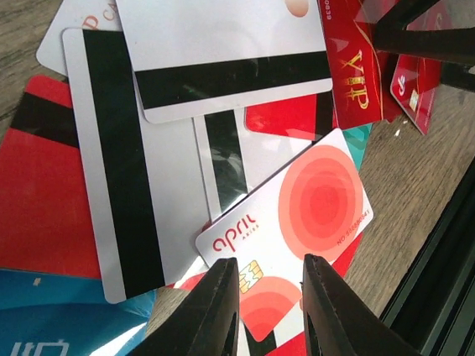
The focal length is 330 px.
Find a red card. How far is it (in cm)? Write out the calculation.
Pixel: (46, 236)
Opposite edges: (48, 78), (48, 272)
Size in the image = 272 - 78 = 194 px
True size ≈ 5.7 cm
Depth = focal length · true size / size in the image = 330 · 5.7 / 194 = 9.7 cm
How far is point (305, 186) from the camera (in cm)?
14.7
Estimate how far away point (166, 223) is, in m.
0.11
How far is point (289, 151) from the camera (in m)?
0.14
